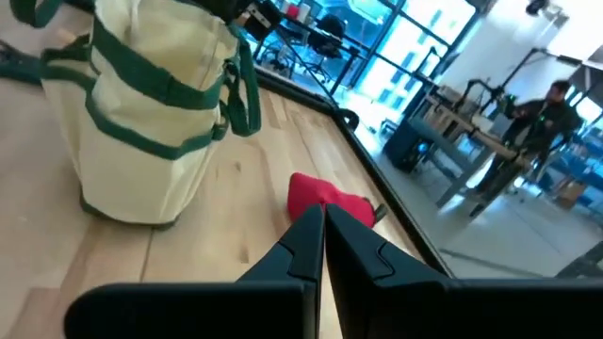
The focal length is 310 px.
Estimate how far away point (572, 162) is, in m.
3.694
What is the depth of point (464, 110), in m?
3.479
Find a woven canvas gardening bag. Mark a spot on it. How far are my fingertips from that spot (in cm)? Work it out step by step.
Where the fingertips would meet: pixel (329, 220), depth ≈ 10.9 cm
Woven canvas gardening bag: pixel (141, 83), depth ≈ 17.4 cm
Ahead = object depth − fingertip depth = 17.4 − 10.9 = 6.5 cm
Right of the fingertips ≈ -10.1 cm
Down from the fingertips ≈ -6.7 cm
Total distance = √(ahead² + right² + down²) = √(6.5² + (-10.1)² + (-6.7)²) = 13.8 cm
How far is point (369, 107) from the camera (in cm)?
471.4
